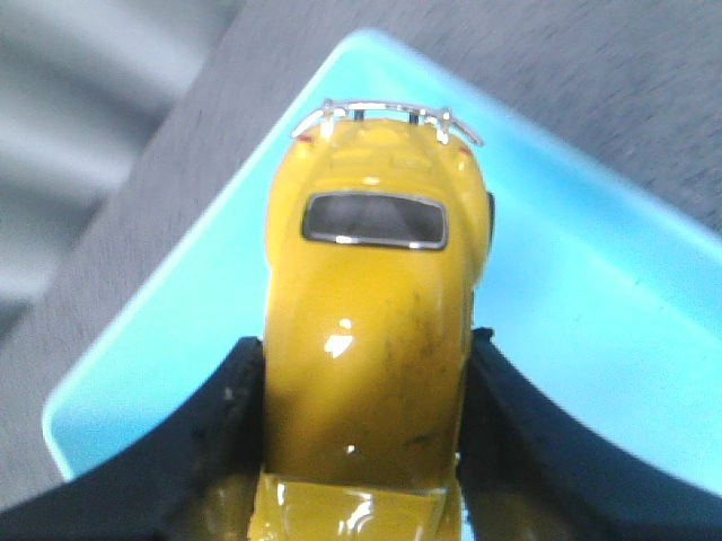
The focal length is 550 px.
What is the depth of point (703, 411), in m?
0.238
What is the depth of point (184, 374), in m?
0.285
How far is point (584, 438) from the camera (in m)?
0.074
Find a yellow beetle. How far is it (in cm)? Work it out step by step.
Location: (379, 222)
Opposite edges: (266, 317), (470, 329)
Span in the image = √((470 − 266)² + (329 − 317)²) = 204 px
Actual span ≈ 3.7 cm
Depth = focal length × actual span / span in the image = 550 × 3.7 / 204 = 10.0 cm
